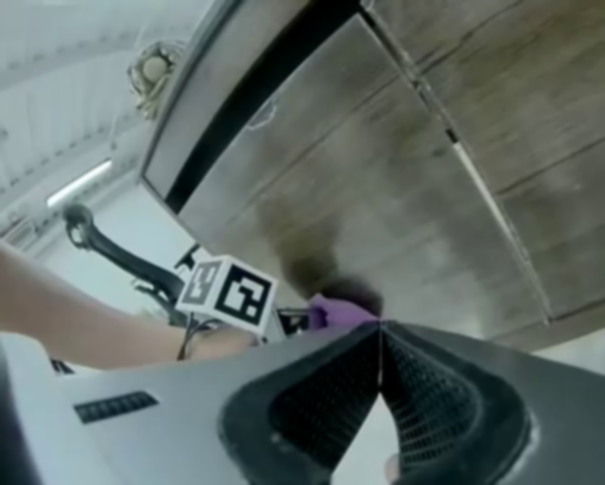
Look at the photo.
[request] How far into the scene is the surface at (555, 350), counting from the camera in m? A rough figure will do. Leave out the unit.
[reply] 0.33
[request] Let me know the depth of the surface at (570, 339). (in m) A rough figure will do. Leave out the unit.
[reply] 0.25
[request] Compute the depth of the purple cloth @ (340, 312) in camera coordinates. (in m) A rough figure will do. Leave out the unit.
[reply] 0.35
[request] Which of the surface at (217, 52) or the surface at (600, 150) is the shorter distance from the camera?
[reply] surface at (600, 150)
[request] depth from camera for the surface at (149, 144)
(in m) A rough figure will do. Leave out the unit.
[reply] 0.31
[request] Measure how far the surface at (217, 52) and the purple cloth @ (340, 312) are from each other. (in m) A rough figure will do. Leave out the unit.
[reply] 0.34
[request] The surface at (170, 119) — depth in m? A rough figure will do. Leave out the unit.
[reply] 0.28
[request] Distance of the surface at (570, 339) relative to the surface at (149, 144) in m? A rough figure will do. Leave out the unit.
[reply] 0.69
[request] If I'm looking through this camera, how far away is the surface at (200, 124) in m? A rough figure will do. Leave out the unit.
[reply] 0.26
